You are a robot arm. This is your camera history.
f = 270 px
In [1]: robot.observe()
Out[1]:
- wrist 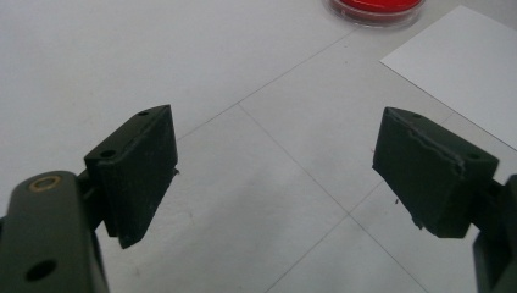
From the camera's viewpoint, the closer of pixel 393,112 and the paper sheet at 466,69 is pixel 393,112.
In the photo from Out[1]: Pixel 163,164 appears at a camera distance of 9 centimetres.
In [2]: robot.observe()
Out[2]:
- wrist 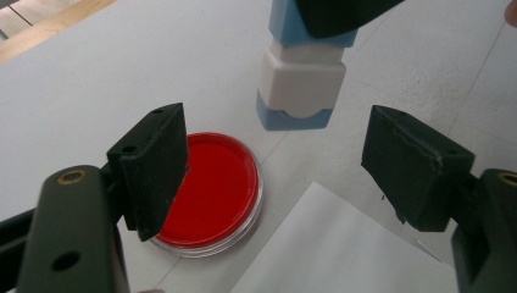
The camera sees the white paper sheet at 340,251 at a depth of 15 centimetres.
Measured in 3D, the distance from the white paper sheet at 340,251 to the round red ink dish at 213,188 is 8 centimetres.
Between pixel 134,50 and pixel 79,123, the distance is 10 centimetres.
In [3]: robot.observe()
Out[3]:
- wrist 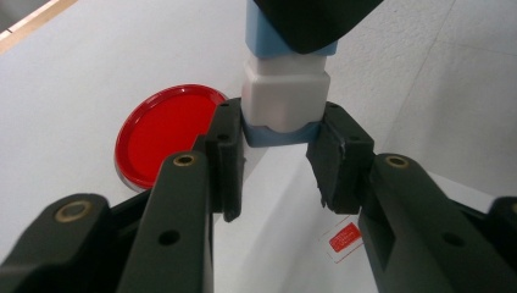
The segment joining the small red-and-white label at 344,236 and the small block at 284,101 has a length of 8 centimetres.
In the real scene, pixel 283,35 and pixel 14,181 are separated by 22 centimetres, point to point.
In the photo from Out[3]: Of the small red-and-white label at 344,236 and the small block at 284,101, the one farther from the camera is the small red-and-white label.
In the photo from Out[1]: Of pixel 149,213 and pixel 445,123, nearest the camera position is pixel 149,213.
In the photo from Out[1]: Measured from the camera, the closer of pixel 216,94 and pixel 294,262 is pixel 294,262.
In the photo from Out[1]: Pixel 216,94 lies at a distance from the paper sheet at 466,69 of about 17 centimetres.
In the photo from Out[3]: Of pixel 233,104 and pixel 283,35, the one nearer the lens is pixel 283,35.
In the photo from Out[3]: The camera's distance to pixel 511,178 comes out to 12 centimetres.
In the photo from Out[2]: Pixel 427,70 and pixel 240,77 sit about 16 centimetres from each other.
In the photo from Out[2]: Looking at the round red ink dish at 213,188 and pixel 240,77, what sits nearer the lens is the round red ink dish at 213,188.
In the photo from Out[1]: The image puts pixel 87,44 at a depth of 20 centimetres.
